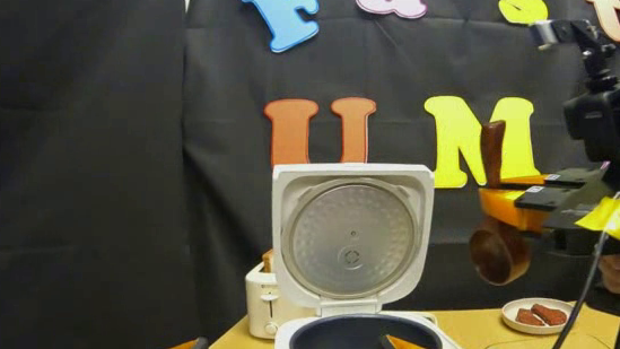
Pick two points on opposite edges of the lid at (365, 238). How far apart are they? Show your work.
Physical size ≈ 21.6 cm
Opposite edges: (273, 238), (427, 238)
Apparent size = 427 - 273 = 154 px
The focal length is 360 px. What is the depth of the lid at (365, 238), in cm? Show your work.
Depth = focal length * physical size / apparent size = 360 * 21.6 / 154 = 50.5 cm
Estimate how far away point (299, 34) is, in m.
1.034
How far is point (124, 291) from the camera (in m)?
0.800
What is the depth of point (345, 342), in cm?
45.1
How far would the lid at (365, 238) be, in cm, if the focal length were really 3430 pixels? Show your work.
Depth = focal length * physical size / apparent size = 3430 * 21.6 / 154 = 481.1 cm
